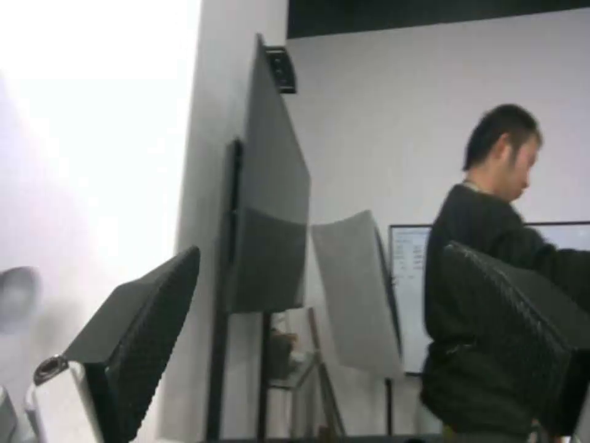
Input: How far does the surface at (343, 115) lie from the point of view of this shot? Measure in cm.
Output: 308.1
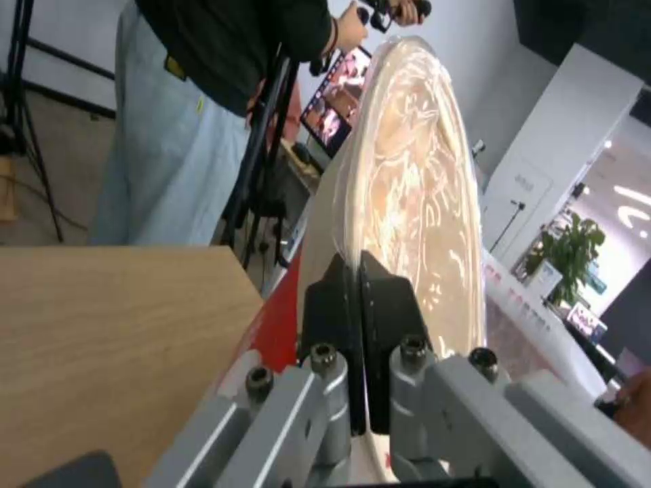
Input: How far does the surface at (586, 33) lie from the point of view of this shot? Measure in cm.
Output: 372.4
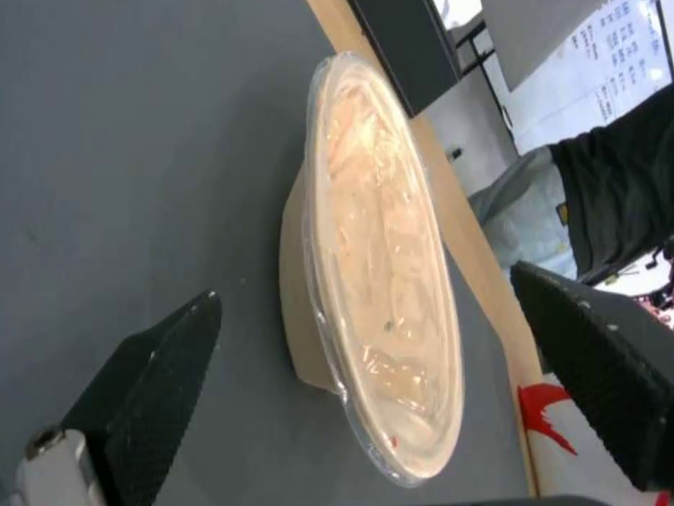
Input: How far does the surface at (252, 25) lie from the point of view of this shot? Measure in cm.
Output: 26.6
